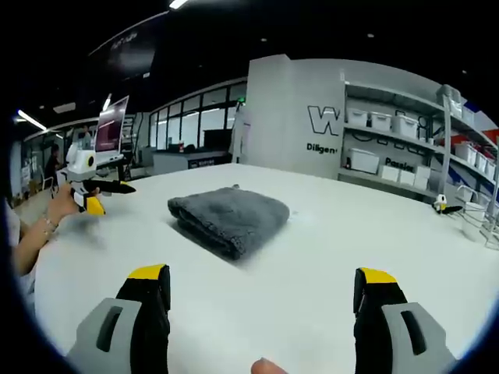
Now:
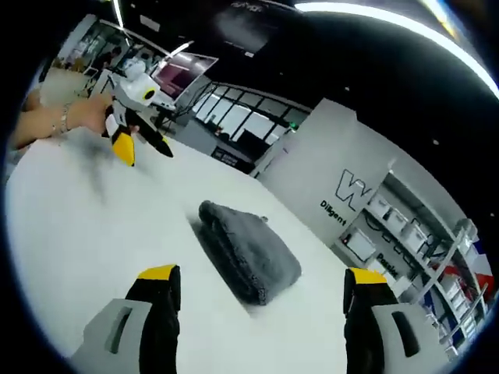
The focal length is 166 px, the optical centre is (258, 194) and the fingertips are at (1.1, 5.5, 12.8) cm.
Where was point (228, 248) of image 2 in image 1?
[197, 223]
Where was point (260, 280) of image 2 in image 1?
[228, 231]
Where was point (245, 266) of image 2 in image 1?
[212, 227]
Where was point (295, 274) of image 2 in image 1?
[277, 213]
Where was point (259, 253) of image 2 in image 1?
[220, 210]
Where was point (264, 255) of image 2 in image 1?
[226, 209]
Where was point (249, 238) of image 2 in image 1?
[209, 204]
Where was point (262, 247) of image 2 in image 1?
[224, 205]
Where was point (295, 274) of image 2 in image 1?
[278, 213]
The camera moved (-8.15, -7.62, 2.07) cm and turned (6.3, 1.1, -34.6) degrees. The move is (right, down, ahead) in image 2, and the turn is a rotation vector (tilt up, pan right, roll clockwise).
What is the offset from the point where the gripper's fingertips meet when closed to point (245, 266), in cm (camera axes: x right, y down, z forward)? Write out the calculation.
Same point in image 1: (212, 227)
Lens distortion: too large to triangulate
Depth ≈ 21.4 cm
Right of the camera ≈ -1.8 cm
Down from the camera ≈ 10.0 cm
Offset = (right, down, depth) - fingertips = (-1.8, 10.0, 21.4) - (1.1, 5.5, 12.8) = (-2.9, 4.5, 8.6) cm
If I closed now, would that point be between the fingertips? no
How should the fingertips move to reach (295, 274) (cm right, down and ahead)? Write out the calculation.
Same point in image 1: (277, 213)
Lens distortion: too large to triangulate
Depth ≈ 29.3 cm
Right of the camera ≈ 7.2 cm
Down from the camera ≈ 15.9 cm
Offset = (right, down, depth) - fingertips = (7.2, 15.9, 29.3) - (1.1, 5.5, 12.8) = (6.1, 10.4, 16.5) cm
If I closed now, would that point be between the fingertips? no
